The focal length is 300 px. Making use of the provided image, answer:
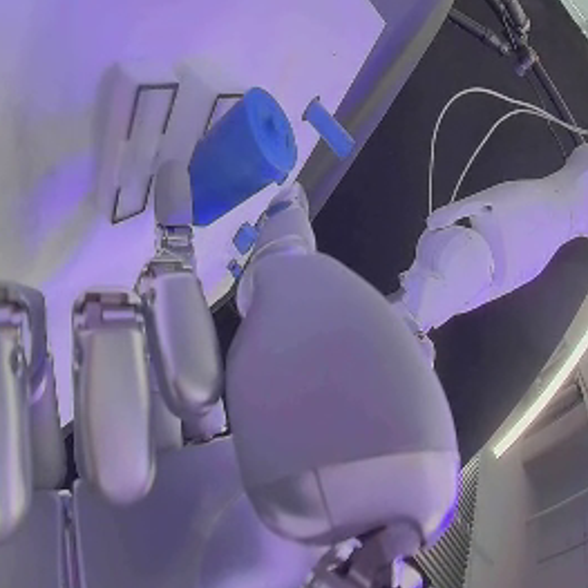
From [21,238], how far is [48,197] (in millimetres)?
18

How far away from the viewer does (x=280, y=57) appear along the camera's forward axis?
0.497ft

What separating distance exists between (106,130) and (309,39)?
13.7cm

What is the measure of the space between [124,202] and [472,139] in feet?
2.535

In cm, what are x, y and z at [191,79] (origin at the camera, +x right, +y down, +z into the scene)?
(-3.6, -6.5, 9.6)

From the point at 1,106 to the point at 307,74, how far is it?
191mm

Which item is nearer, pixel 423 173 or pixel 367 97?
pixel 367 97

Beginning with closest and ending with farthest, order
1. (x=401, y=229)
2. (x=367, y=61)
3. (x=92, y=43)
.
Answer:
(x=92, y=43)
(x=367, y=61)
(x=401, y=229)

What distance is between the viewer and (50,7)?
44 mm

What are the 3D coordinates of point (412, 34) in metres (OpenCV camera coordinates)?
(0.196, -0.305, 0.380)

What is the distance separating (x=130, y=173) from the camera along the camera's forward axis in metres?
0.103

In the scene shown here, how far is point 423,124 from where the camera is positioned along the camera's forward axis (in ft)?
2.121

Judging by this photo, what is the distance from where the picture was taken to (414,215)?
2.483 feet

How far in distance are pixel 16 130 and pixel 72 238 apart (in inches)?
2.30

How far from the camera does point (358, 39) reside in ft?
0.758

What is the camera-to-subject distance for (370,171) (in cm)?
74.2

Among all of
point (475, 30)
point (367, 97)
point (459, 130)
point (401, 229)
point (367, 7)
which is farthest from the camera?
point (401, 229)

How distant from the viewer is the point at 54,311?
12.8cm

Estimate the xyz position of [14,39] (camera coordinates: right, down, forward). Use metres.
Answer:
(-0.067, -0.051, 0.041)

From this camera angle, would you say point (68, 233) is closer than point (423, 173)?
Yes

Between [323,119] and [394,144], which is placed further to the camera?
[394,144]

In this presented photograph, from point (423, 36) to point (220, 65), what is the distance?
0.519m

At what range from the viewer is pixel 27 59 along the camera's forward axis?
48 millimetres
